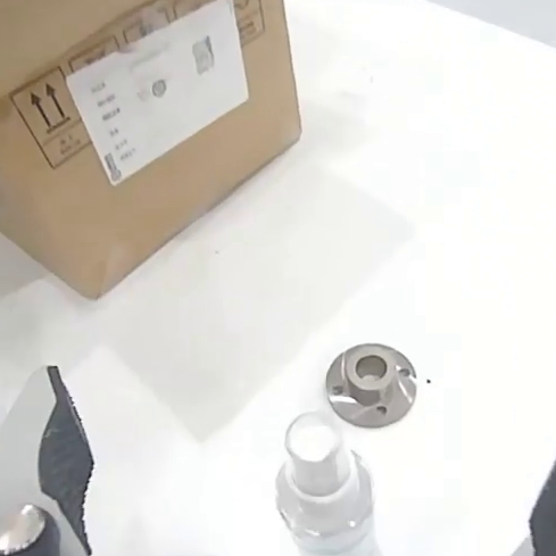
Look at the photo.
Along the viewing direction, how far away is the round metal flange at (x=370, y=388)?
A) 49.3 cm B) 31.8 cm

B

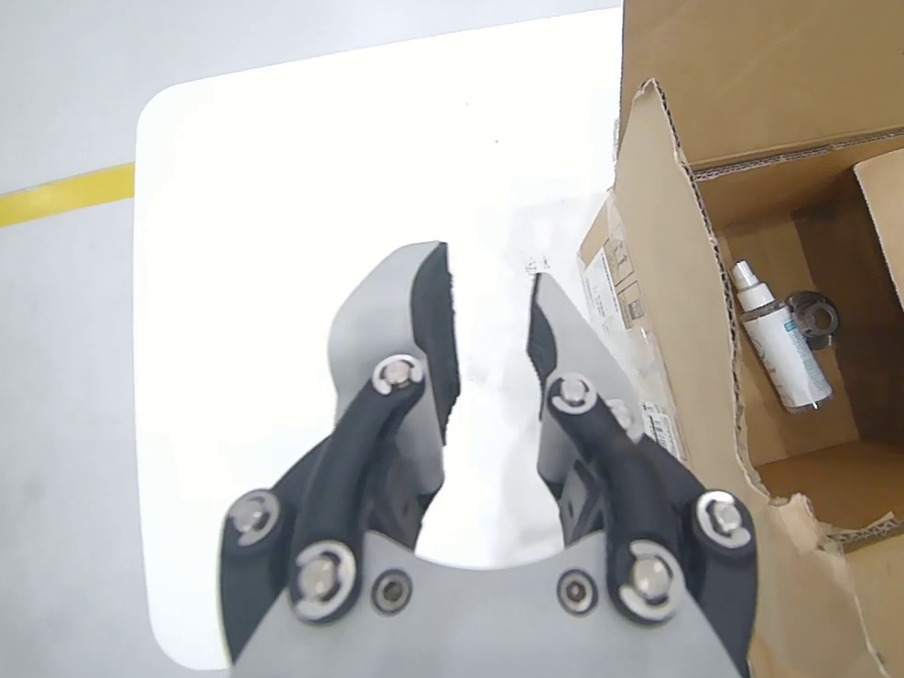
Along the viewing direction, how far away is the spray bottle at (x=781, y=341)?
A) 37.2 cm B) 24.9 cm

A

